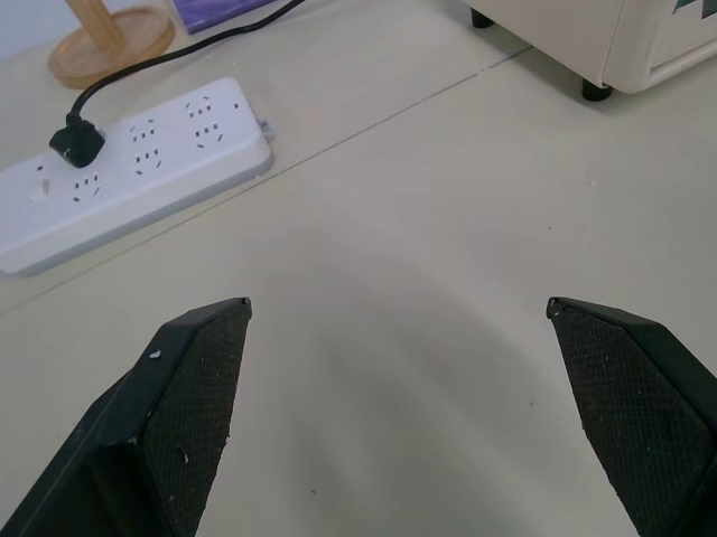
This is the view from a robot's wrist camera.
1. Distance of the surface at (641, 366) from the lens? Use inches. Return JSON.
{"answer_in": 2.7}
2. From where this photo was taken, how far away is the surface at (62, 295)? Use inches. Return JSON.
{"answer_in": 10.1}
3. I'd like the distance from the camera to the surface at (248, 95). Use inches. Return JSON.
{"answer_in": 13.2}
